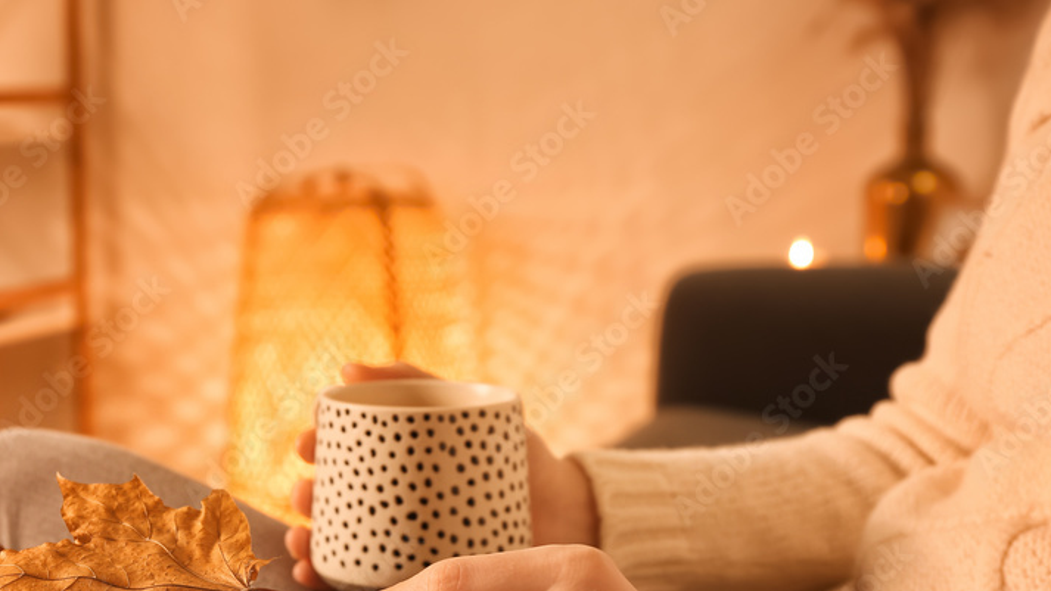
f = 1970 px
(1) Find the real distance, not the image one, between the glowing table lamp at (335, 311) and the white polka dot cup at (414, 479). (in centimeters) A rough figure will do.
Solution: About 125cm.
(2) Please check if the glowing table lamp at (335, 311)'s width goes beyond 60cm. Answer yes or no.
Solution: No
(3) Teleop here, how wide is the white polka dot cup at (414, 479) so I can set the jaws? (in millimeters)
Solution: Maybe 84mm.
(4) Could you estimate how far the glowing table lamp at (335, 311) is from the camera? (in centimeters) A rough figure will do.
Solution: 208cm, roughly.
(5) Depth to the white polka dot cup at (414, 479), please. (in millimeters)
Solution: 839mm or so.
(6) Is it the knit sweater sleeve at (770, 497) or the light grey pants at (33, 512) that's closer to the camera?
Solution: The light grey pants is closest.
